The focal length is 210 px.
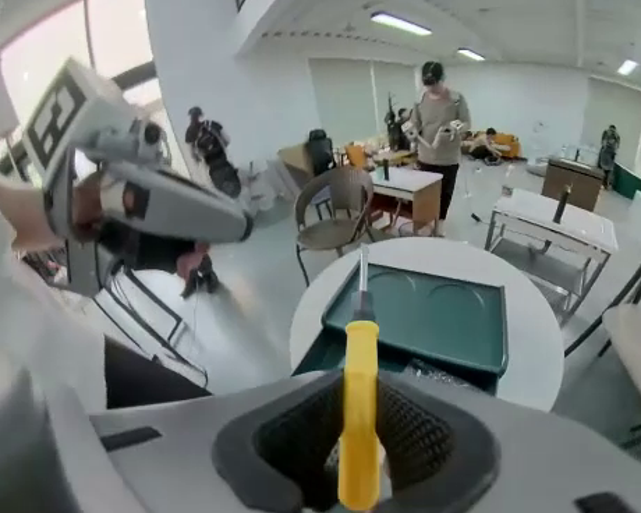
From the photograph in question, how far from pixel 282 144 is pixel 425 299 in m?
3.990

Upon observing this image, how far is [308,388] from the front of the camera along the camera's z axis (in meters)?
0.081

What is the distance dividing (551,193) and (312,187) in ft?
10.326

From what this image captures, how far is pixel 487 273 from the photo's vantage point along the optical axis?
35.5cm

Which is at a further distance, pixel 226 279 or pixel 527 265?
pixel 226 279

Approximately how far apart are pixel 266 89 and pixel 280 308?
353.5cm

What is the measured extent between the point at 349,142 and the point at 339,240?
393.1 centimetres

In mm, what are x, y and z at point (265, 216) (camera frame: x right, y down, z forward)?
(-806, -576, 3084)

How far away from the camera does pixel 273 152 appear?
11.703ft

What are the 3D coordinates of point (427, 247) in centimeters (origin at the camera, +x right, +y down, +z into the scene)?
(26.4, -2.6, 47.8)

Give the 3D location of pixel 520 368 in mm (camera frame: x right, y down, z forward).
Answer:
(283, 164, 193)

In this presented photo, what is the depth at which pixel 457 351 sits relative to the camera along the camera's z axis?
0.195 metres

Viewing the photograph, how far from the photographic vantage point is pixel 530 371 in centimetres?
18.2

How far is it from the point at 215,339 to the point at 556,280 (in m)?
2.294

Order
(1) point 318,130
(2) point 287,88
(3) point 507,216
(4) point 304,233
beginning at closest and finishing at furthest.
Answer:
(3) point 507,216 < (4) point 304,233 < (2) point 287,88 < (1) point 318,130

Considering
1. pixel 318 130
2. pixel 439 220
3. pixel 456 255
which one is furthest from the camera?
pixel 318 130

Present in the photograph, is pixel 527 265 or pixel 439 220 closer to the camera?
pixel 527 265

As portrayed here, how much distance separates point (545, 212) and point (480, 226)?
1.454 meters

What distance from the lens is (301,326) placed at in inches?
15.18

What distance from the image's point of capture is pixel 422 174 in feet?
5.159

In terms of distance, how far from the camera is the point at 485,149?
3.990 metres

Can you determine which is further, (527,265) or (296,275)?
(296,275)

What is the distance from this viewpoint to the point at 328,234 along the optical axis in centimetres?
128.3
